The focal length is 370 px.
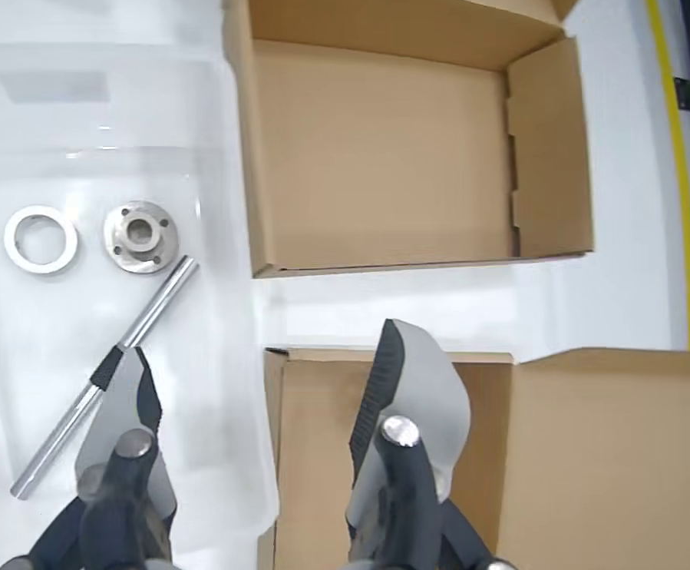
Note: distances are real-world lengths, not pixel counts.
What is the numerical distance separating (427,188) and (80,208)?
31.7 cm

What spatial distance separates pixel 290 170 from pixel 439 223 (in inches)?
6.31

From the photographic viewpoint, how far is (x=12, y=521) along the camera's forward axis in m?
0.214

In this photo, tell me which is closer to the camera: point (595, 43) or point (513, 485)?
point (513, 485)

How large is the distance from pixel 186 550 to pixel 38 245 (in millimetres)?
241

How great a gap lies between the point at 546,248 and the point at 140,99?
38.0 centimetres

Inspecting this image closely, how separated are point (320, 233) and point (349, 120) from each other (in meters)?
0.114

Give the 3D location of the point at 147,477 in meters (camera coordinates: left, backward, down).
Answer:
(0.043, -0.071, 0.043)

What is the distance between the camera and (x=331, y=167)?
0.356 m

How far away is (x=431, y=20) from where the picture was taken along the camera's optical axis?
35.9 centimetres

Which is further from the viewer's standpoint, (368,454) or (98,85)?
(98,85)

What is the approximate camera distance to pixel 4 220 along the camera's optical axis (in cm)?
23.6

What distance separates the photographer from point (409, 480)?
0.075m

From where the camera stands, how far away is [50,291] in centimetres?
24.5

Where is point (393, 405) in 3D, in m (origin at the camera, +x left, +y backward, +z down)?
(-0.011, -0.090, 0.030)

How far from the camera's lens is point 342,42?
0.361 metres

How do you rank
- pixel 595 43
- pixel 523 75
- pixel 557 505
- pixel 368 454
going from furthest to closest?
pixel 595 43
pixel 523 75
pixel 557 505
pixel 368 454

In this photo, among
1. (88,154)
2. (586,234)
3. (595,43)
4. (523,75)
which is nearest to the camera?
(88,154)

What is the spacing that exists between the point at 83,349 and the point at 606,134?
2.405 feet

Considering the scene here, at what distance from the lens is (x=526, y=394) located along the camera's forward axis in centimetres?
33.4

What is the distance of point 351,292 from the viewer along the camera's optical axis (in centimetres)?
35.3

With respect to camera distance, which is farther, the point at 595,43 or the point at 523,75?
the point at 595,43

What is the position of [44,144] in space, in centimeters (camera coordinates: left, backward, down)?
(22.9, -25.3, -11.0)
